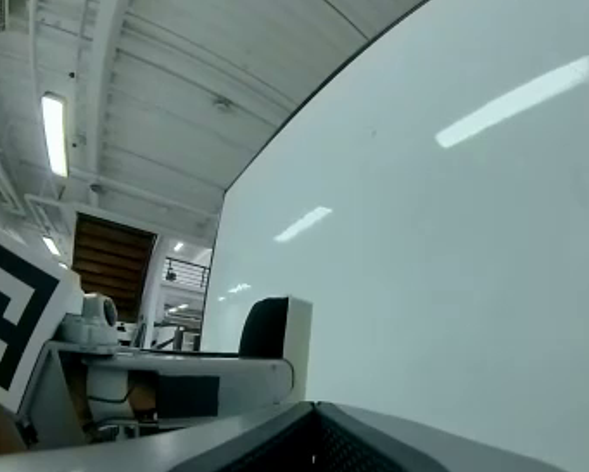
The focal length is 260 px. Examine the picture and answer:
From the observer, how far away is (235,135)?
2138mm

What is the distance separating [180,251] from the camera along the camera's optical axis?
3.815 metres

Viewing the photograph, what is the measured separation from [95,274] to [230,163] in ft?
10.018

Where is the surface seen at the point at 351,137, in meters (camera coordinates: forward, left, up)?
(0.393, -0.085, 0.153)

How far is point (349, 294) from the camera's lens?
1.010 ft

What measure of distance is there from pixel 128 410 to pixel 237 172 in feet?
8.607

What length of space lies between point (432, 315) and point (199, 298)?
380.3 cm

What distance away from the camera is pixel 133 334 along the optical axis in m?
3.064

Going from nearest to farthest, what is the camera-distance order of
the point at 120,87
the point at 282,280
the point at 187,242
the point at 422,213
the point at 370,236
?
the point at 422,213, the point at 370,236, the point at 282,280, the point at 120,87, the point at 187,242

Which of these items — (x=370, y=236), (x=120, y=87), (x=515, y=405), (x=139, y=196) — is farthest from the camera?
(x=139, y=196)

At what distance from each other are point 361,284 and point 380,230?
0.067m

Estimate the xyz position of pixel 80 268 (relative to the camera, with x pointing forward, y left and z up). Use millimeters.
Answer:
(3524, 3368, -379)

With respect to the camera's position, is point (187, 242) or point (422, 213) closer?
point (422, 213)

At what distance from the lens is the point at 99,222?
342.0 cm

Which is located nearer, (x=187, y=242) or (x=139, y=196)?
(x=139, y=196)

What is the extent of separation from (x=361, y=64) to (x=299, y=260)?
0.359m

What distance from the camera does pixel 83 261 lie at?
11.529 ft

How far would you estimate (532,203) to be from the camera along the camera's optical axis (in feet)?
0.540

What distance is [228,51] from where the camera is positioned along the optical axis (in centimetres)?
147.4

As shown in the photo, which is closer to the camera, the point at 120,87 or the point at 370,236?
the point at 370,236

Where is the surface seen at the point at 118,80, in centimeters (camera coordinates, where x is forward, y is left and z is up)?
(160.8, 124.5, 113.5)

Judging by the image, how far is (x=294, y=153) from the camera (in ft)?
1.771

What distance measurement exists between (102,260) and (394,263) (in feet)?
15.000
